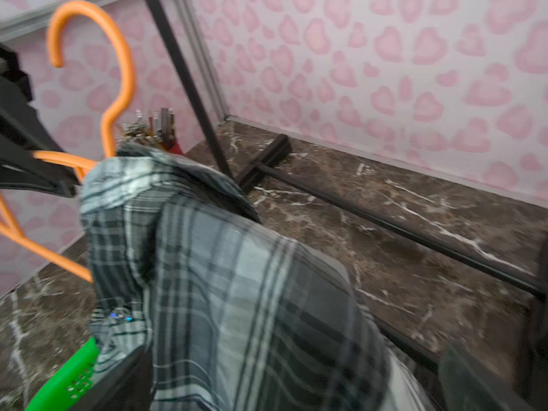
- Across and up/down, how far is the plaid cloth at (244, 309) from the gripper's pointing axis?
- Left 2.6 cm, then down 3.6 cm.
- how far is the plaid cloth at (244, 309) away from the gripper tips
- 5.7 cm.
